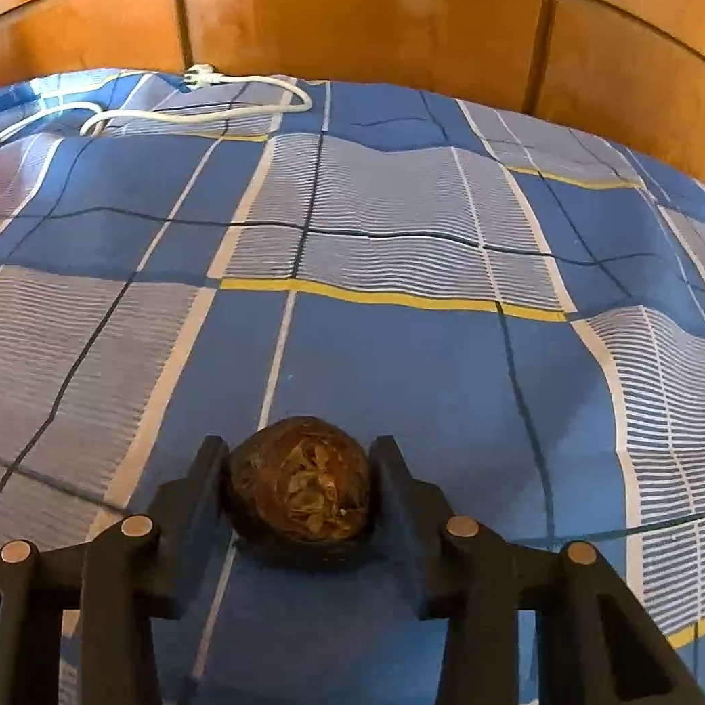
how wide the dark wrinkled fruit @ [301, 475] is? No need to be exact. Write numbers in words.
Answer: four centimetres
